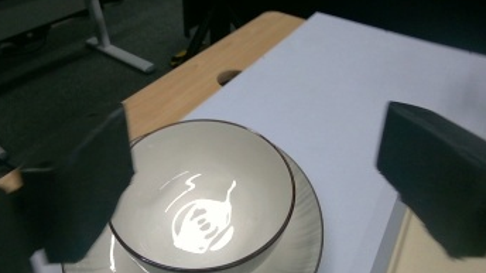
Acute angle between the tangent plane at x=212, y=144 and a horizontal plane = 85 degrees
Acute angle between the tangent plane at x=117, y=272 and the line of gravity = 64 degrees
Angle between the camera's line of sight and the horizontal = 44 degrees
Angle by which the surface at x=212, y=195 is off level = 17 degrees
